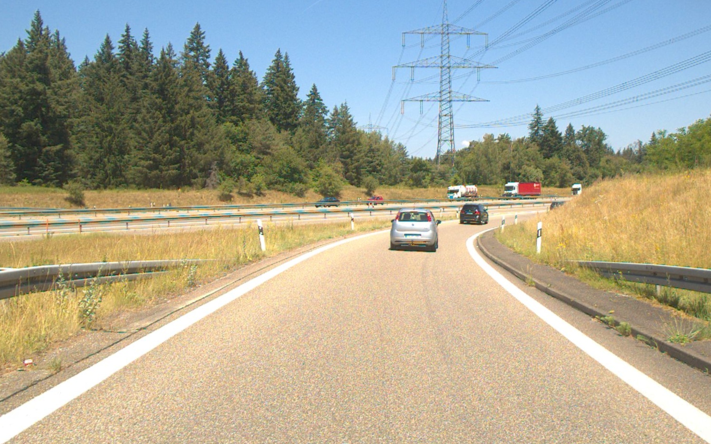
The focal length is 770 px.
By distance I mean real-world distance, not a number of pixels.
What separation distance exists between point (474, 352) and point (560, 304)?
511 cm

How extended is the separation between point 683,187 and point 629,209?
1933 millimetres

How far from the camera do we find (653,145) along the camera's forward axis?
55011 millimetres

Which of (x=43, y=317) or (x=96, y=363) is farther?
(x=43, y=317)

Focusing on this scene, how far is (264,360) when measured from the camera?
7869 mm

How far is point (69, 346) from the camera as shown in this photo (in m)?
8.36

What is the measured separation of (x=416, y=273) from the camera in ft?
60.7

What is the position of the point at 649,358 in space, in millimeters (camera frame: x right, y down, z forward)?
(3181, 1413, 8247)

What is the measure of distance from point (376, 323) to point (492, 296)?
4079 mm

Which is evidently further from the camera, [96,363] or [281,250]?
[281,250]

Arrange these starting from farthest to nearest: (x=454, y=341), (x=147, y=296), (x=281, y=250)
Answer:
(x=281, y=250), (x=147, y=296), (x=454, y=341)

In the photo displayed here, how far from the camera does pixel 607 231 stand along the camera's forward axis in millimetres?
25861

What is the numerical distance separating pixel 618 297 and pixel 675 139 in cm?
4670

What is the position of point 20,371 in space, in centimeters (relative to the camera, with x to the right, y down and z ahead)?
(-302, 128, 716)

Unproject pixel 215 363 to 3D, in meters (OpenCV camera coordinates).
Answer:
(-1.38, 1.33, 7.73)

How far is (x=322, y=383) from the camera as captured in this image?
689 cm

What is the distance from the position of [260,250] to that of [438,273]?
6479mm

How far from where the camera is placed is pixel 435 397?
253 inches

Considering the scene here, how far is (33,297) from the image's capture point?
8.80 metres

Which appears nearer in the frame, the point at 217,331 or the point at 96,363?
the point at 96,363

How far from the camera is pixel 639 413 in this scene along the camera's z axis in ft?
19.5

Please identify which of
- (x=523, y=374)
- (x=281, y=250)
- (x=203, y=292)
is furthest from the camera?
(x=281, y=250)

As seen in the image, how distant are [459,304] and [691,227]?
9.99 meters
